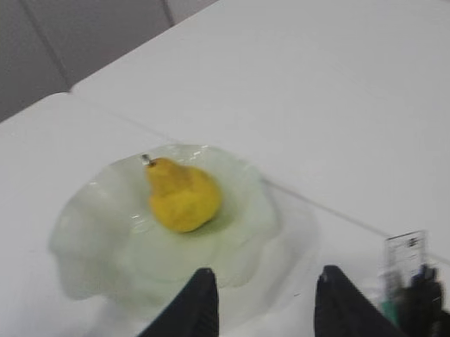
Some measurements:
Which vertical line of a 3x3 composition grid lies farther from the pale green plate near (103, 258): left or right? right
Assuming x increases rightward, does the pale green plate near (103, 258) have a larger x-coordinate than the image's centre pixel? no
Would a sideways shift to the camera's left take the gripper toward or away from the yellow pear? toward
